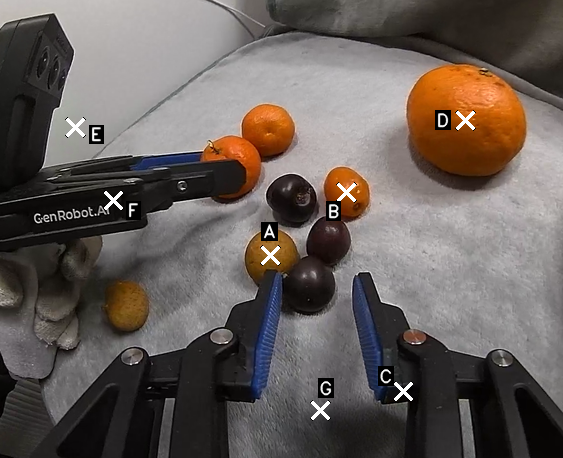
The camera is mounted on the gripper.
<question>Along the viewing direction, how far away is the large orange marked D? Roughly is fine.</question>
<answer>11cm</answer>
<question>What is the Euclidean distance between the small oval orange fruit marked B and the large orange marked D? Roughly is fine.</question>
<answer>7cm</answer>
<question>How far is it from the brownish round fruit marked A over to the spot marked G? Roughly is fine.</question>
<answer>7cm</answer>
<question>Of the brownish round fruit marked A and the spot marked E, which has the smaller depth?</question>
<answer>the brownish round fruit marked A</answer>
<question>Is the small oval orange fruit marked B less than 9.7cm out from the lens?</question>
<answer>no</answer>
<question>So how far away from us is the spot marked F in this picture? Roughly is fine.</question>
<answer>10cm</answer>
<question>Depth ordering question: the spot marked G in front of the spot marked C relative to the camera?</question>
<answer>no</answer>
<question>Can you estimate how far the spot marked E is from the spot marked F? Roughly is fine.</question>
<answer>27cm</answer>
